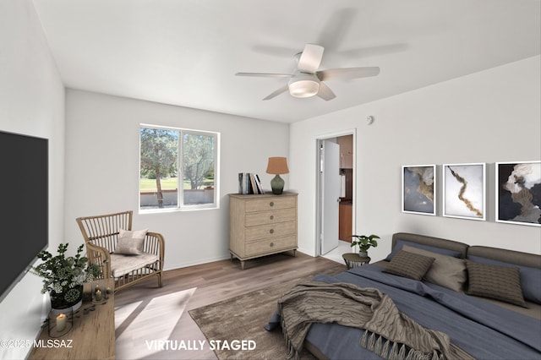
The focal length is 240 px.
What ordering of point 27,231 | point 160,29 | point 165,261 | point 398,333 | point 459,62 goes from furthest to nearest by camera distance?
1. point 165,261
2. point 459,62
3. point 160,29
4. point 398,333
5. point 27,231

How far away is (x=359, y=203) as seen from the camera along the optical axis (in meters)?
3.72

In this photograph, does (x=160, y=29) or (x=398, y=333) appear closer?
(x=398, y=333)

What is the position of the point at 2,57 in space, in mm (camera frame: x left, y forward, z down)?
(1187, 1074, -542)

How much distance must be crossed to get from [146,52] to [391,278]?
121 inches

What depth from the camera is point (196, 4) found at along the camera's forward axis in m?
1.57

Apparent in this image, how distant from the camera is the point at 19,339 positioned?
121 centimetres

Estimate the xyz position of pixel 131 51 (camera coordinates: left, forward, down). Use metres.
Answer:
(1.24, 2.15, -1.14)

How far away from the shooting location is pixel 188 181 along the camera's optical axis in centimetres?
401

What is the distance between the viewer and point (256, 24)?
5.78 feet

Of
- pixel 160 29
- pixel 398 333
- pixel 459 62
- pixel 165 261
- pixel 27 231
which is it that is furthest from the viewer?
pixel 165 261

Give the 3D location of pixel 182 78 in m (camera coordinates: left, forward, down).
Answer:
(0.98, 2.69, -1.13)

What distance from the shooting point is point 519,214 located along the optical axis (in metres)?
2.28

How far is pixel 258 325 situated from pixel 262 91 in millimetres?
2651

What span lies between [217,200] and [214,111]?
1.52m

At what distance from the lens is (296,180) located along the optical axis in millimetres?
4875

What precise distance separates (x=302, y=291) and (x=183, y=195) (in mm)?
2603

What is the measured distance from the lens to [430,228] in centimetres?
294

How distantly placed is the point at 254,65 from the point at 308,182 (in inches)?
106

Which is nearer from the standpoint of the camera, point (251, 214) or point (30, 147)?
point (30, 147)

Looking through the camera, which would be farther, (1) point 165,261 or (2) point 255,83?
(1) point 165,261

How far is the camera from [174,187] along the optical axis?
12.8 feet

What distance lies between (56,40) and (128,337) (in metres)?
2.62
